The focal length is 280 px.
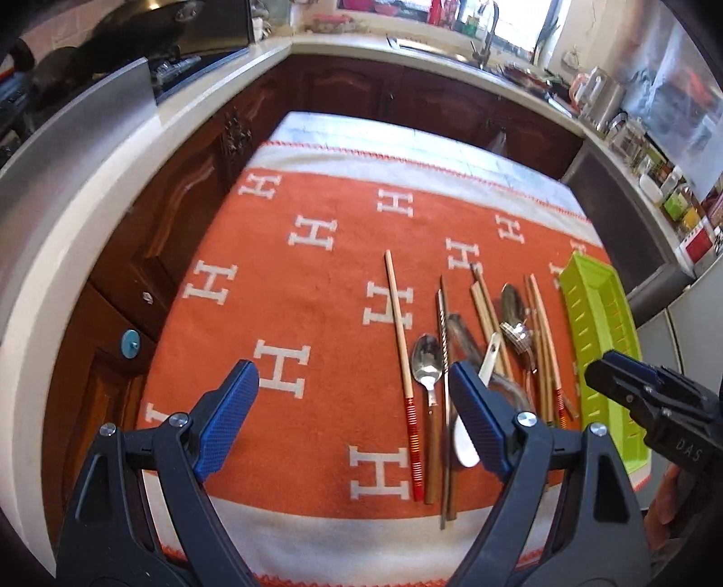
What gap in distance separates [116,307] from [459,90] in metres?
0.99

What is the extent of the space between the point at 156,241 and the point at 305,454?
32.0cm

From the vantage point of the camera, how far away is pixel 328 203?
321 mm

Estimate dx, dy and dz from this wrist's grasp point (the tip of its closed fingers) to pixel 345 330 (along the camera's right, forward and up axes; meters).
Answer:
(-0.007, 0.109, -0.005)

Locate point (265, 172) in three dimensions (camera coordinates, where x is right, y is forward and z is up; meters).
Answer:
(-0.118, 0.340, 0.150)

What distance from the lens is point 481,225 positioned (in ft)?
1.12

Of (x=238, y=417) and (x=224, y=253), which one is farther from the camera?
(x=224, y=253)

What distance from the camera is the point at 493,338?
0.23 metres

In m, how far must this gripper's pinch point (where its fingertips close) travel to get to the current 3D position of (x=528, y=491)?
0.10

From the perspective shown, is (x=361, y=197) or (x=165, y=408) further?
(x=361, y=197)

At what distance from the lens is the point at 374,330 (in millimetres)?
243

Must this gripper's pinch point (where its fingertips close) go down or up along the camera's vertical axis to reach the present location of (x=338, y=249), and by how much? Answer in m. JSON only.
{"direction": "up", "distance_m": 0.071}

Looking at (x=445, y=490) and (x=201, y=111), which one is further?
(x=201, y=111)

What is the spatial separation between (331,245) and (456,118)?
793 mm

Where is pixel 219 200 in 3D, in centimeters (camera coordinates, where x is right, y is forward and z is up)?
(-25.8, 47.4, 16.1)

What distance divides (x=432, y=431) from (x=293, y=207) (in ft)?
0.89

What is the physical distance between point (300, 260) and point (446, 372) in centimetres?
17.3

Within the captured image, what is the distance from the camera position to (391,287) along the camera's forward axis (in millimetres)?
267

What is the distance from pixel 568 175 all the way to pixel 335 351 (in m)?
1.14

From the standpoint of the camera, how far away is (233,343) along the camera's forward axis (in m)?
0.22

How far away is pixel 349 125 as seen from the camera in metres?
0.46

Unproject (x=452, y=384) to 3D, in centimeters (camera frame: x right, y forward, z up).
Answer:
(4.2, 10.9, -4.3)

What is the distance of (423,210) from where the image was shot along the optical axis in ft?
1.11

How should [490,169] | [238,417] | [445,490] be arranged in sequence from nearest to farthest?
[238,417], [445,490], [490,169]

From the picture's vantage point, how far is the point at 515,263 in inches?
12.48

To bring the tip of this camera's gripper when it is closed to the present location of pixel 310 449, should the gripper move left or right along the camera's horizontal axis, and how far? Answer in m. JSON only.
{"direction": "left", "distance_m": 0.033}

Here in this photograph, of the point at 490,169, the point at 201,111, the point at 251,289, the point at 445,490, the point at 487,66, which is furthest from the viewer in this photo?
the point at 487,66
